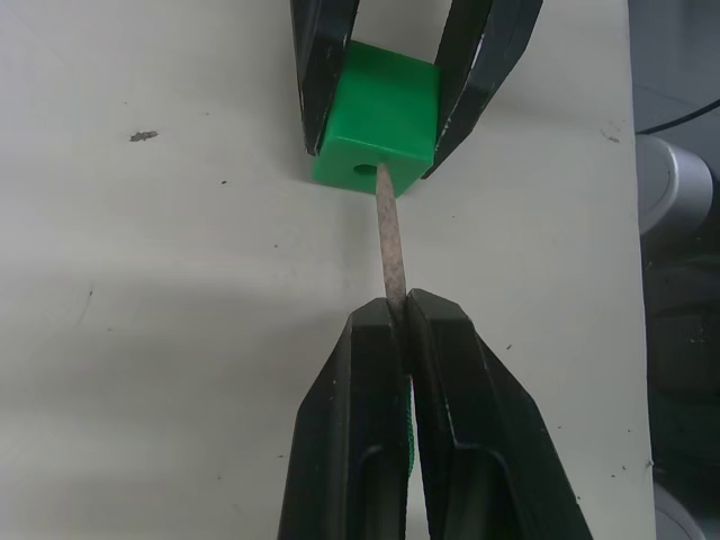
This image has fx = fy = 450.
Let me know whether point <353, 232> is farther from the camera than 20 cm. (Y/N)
N.
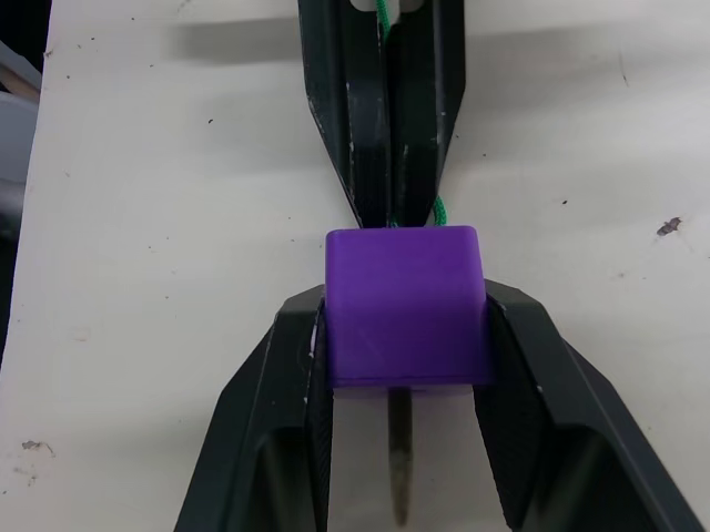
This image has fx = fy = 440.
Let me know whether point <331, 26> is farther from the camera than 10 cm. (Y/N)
N.
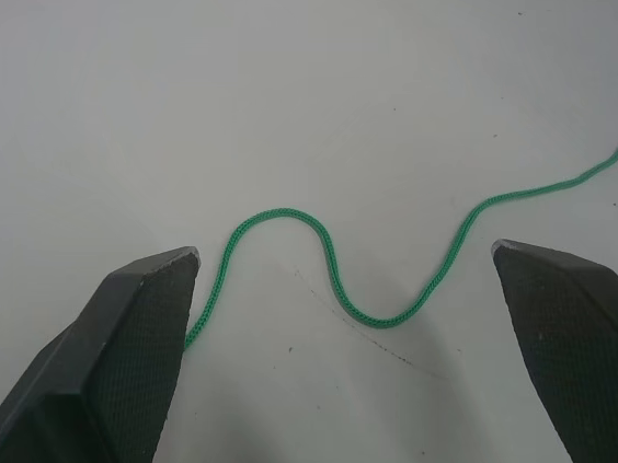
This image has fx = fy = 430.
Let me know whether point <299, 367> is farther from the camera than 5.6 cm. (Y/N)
Y.
